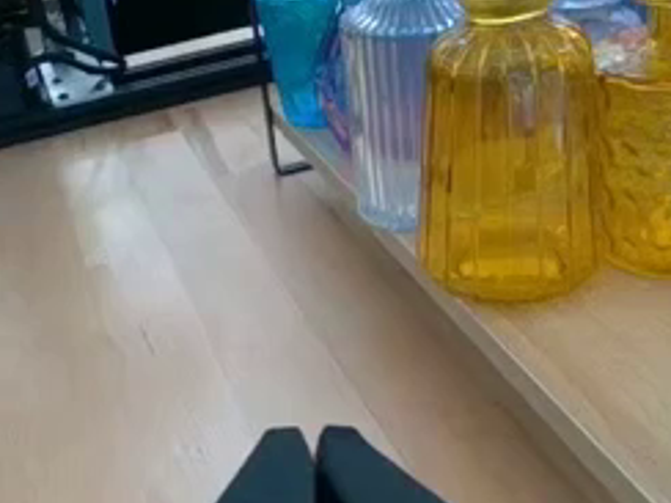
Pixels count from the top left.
How much greater is the camera distance to the spot at 455,364 than to the spot at 653,191, in cm? No need to be exact. Number only.
=> 5
depth from camera for the spot at 284,449
Answer in cm. No need to be exact. Number only.
=> 10
Give the 3D distance separating the spot at 556,410 and the spot at 312,427. Answer in cm. No need to be exact. Number only.
=> 10
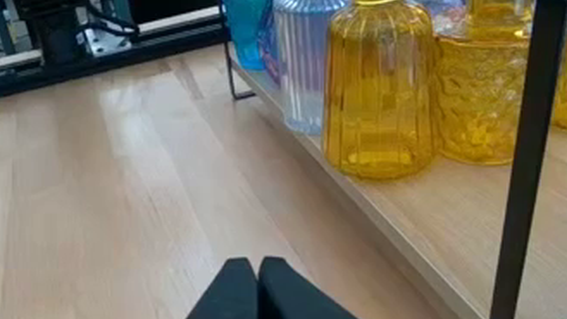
How much greater is the camera distance to the spot at 307,92 than to the spot at 419,237, in cm? No need to be exact. Number only.
=> 10
depth from camera for the spot at 18,287
Answer in cm. No need to be exact. Number only.
=> 34
Give the 3D distance separating the spot at 18,287 and the spot at 307,92. Answer in cm. No need to be exact. Number only.
=> 23
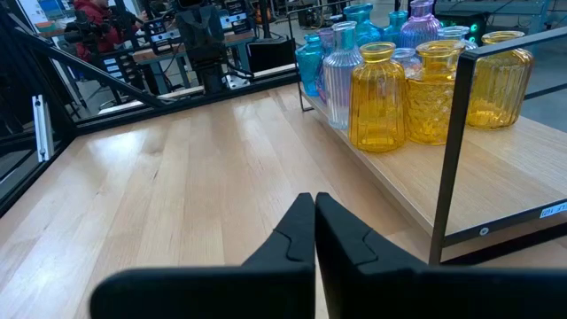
How much greater is the camera distance to the spot at 107,134 than to the spot at 525,95, in cm? No need to be exact. Number only.
=> 36
depth from camera for the spot at 368,33
Answer in cm. No need to be exact. Number only.
=> 44
Give the 3D distance separating the spot at 525,95 and the spot at 423,157. Answer in cm. No need to be exact. Number only.
=> 13
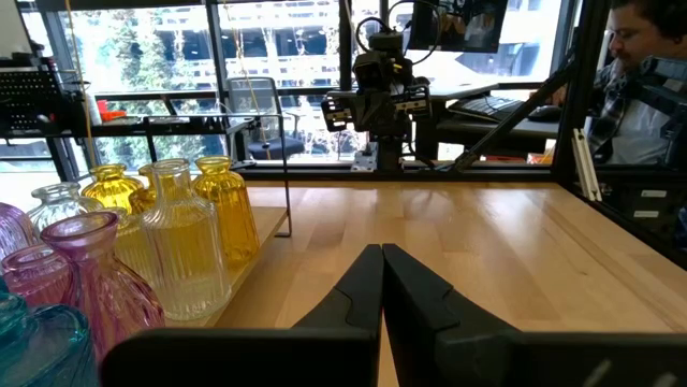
How much greater is the camera distance to the spot at 106,23 than to the spot at 500,285, in cm? No need to be exact. Number only.
=> 218
depth from camera for the spot at 71,154
Answer in cm. No need to be exact. Number only.
=> 211
Give the 3D distance separating the spot at 531,301 and the spot at 203,261. Answer in cm. No need to be exact. Number only.
=> 32
